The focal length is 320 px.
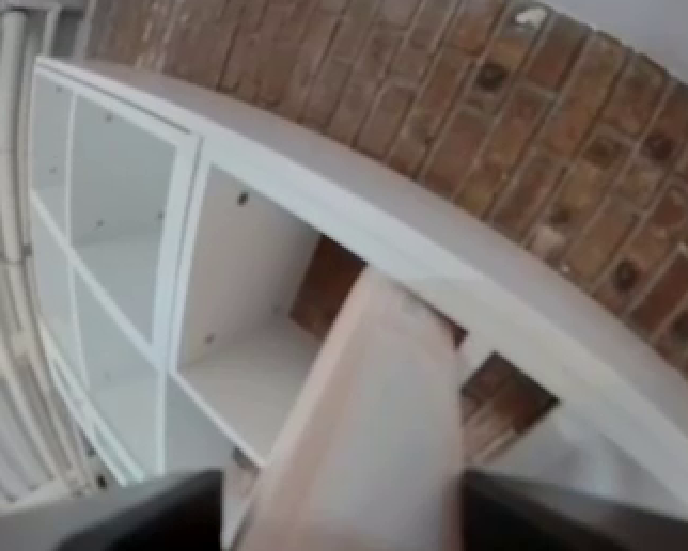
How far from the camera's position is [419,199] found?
0.299 metres

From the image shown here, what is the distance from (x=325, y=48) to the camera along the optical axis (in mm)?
500

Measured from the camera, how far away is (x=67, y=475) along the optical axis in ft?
5.884

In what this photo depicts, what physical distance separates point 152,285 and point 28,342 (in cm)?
153.7

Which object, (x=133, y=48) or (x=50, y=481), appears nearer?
(x=133, y=48)

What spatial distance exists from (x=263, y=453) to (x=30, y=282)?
1.616 meters

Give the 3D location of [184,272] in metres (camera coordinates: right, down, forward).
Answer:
(-0.153, -0.006, 0.292)

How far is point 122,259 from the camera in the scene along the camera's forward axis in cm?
48.3

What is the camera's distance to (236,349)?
1.377ft

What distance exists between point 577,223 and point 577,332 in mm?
299

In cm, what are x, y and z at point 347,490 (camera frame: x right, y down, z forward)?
(0.1, 5.5, 7.2)

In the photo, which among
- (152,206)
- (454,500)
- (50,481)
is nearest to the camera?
(454,500)

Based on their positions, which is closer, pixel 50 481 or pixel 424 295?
pixel 424 295

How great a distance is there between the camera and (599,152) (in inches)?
13.90

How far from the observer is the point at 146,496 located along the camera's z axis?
0.173ft

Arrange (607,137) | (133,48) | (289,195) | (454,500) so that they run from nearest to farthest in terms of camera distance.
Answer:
(454,500) → (289,195) → (607,137) → (133,48)

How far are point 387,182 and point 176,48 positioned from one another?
28.97 inches

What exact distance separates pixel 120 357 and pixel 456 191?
806mm

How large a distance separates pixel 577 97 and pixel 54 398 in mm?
2530

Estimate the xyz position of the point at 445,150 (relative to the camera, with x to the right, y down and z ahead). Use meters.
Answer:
(0.145, -0.181, 0.448)

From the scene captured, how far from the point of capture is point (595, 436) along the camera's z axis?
32.1 cm

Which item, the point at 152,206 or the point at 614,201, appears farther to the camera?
the point at 152,206

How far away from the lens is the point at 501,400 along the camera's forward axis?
465 mm
